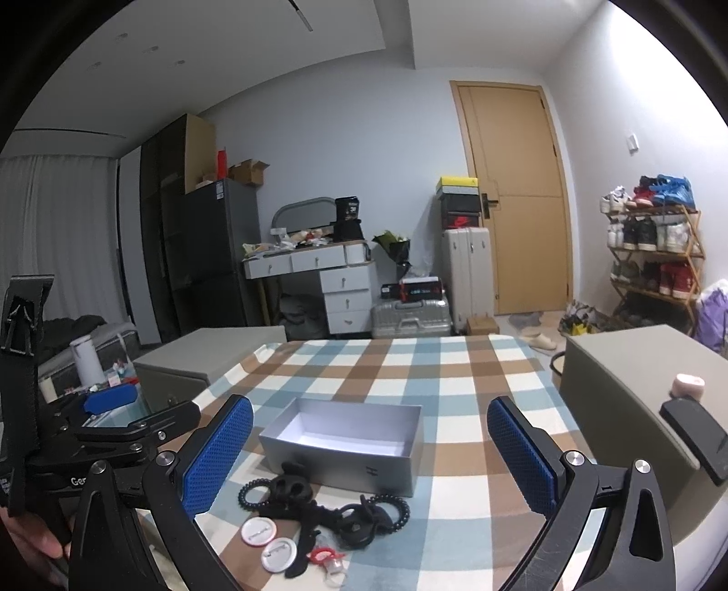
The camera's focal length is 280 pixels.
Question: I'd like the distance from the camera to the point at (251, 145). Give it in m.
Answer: Roughly 2.15 meters

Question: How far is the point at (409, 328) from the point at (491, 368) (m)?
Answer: Roughly 1.11 meters

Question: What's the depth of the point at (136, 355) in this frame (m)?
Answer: Roughly 1.33 meters

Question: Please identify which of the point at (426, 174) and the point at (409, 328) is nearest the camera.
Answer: The point at (409, 328)

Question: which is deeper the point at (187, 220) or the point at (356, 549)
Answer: The point at (187, 220)

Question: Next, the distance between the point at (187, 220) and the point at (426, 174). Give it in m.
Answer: Roughly 2.04 meters

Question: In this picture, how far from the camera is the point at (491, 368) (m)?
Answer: Roughly 0.52 meters

